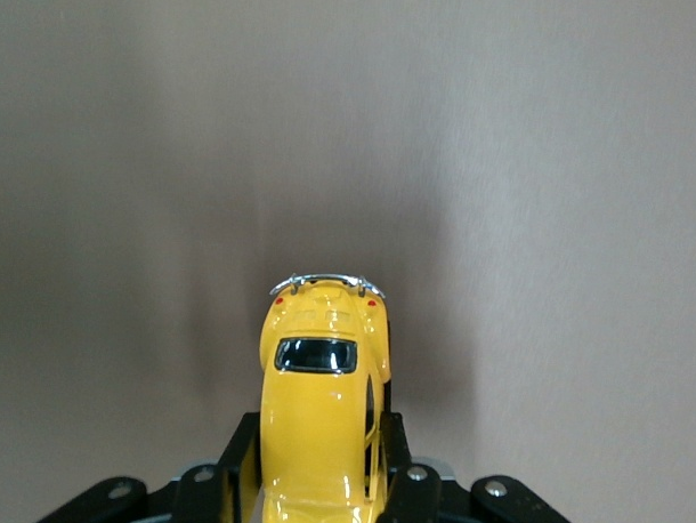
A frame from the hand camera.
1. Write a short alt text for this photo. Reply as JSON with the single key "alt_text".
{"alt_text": "A yellow toy car held between black gripper fingers in front of a plain grey surface"}
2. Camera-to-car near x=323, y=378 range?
0.130 m
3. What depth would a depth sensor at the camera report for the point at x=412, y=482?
0.111 m
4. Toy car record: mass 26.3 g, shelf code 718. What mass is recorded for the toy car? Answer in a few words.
26.3 g
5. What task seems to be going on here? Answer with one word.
Grasping
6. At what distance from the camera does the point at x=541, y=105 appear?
0.164 m
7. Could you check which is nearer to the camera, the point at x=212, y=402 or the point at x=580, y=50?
The point at x=580, y=50
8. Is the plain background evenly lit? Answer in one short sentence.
No, it has soft, darker shadows in the middle and on the left.
